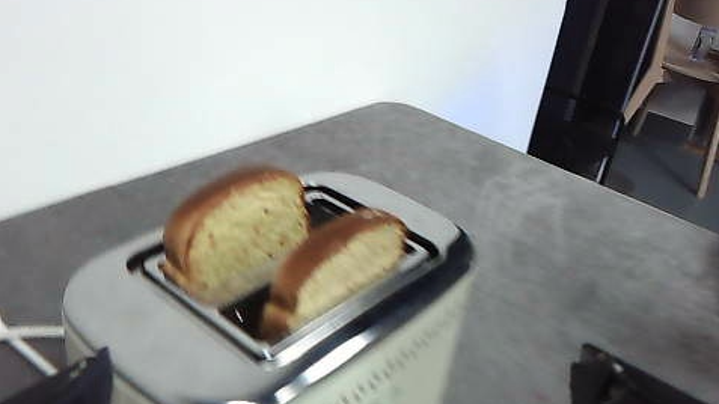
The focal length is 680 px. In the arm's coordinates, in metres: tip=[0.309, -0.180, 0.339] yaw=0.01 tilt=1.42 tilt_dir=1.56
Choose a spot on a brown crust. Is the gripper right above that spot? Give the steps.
Brown crust: at (181, 223)
Where the gripper would land: below the image
Error right in the image ≈ -0.083 m
Error up in the image ≈ 0.240 m
Image right, in the arm's axes = (cos(yaw), sin(yaw)) = (cos(0.01), sin(0.01)) = (1.000, 0.010)
Image up, in the arm's axes = (-sin(yaw), cos(yaw)) = (-0.010, 1.000)
Move = error right · image right + error up · image up = -0.083 · (1.000, 0.010) + 0.240 · (-0.010, 1.000) = (-0.085, 0.239) m
New position = tip + move = (0.309, -0.180) + (-0.085, 0.239) = (0.224, 0.059) m
Distance to move = √((-0.085)² + 0.239²) = 0.254 m
Lined up (within 0.02 m)? 0.254 ≥ 0.02, so no
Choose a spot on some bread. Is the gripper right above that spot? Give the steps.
Bread: at (232, 231)
Where the gripper would land: below the image
Error right in the image ≈ -0.055 m
Error up in the image ≈ 0.257 m
Image right, in the arm's axes = (cos(yaw), sin(yaw)) = (cos(0.01), sin(0.01)) = (1.000, 0.010)
Image up, in the arm's axes = (-sin(yaw), cos(yaw)) = (-0.010, 1.000)
Move = error right · image right + error up · image up = -0.055 · (1.000, 0.010) + 0.257 · (-0.010, 1.000) = (-0.058, 0.256) m
New position = tip + move = (0.309, -0.180) + (-0.058, 0.256) = (0.251, 0.076) m
Distance to move = √((-0.058)² + 0.256²) = 0.262 m
Lined up (within 0.02 m)? 0.262 ≥ 0.02, so no
